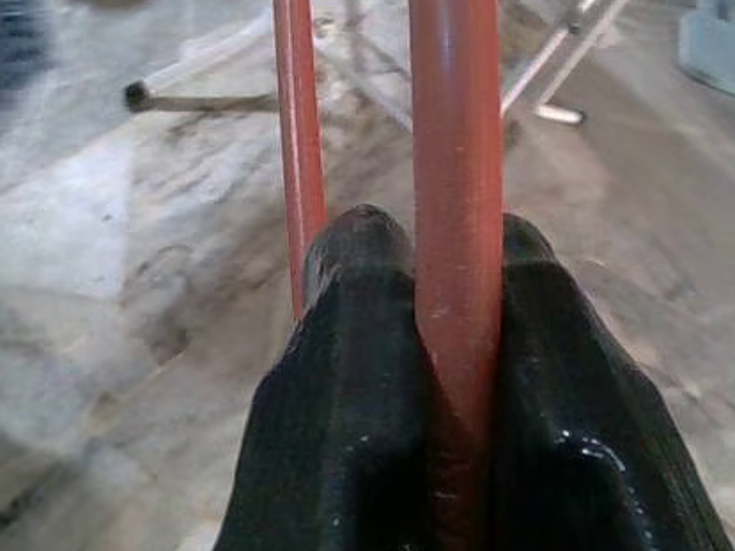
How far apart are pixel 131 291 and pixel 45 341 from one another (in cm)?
11.4

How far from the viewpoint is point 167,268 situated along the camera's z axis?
944mm

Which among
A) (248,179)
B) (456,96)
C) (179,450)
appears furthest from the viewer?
(248,179)

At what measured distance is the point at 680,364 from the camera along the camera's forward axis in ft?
3.65

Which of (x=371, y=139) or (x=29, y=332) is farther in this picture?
(x=371, y=139)

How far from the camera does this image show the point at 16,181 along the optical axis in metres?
0.93

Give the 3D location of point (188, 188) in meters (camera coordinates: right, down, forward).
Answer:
(-0.247, -0.121, 0.996)

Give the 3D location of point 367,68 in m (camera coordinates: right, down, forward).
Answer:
(0.000, -0.347, 1.185)

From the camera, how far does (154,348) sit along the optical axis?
900 mm

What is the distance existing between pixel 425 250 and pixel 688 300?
1224 millimetres

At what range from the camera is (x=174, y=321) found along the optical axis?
91.9cm

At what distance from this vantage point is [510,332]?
0.215 feet

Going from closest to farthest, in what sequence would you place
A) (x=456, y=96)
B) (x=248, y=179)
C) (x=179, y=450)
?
(x=456, y=96) → (x=179, y=450) → (x=248, y=179)

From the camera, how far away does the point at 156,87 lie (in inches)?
40.20

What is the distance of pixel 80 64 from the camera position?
1.02 meters

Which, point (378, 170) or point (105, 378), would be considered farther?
point (378, 170)

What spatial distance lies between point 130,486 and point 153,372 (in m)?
0.13

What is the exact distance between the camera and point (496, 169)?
6.5 cm

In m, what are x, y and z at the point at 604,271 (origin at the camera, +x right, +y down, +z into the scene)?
(0.378, -0.006, 1.138)

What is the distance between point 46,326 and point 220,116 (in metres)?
0.39

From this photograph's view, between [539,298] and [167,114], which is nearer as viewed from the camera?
[539,298]

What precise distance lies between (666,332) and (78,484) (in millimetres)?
860
